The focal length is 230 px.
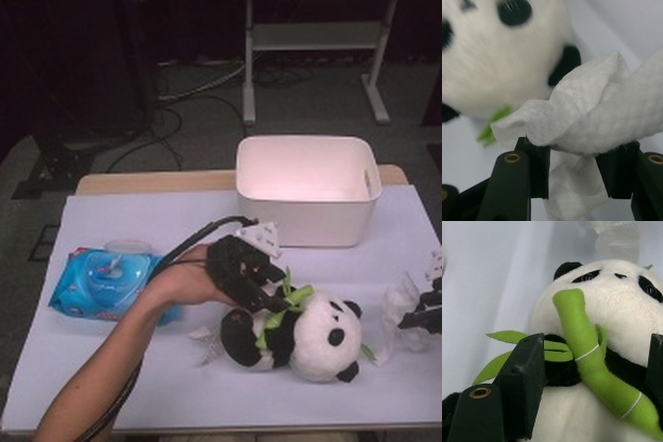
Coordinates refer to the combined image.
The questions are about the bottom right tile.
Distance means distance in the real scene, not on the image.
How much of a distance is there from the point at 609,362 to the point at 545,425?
0.179 ft

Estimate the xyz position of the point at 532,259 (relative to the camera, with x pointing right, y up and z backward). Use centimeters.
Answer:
(-2.6, 9.7, -31.9)

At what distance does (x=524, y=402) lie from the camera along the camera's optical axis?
0.072 metres

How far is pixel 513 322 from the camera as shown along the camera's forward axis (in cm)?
28.0

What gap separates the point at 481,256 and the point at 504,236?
4.6cm

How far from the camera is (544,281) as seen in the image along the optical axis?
0.302 m

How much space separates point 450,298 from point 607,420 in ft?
0.817

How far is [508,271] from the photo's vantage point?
312 mm

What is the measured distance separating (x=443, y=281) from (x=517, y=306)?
104 millimetres

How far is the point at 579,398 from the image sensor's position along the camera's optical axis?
0.433 feet

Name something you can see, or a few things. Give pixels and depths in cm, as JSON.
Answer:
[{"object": "green bamboo stalk", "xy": [593, 367], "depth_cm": 13.0}]

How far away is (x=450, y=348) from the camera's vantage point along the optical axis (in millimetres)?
270

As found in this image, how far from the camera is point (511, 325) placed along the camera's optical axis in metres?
0.278

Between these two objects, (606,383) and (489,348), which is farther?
(489,348)

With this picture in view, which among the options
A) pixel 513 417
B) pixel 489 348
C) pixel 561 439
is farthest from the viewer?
pixel 489 348

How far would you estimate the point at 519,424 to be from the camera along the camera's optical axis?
2.91 inches

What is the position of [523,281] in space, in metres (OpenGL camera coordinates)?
(-0.037, 0.064, -0.304)
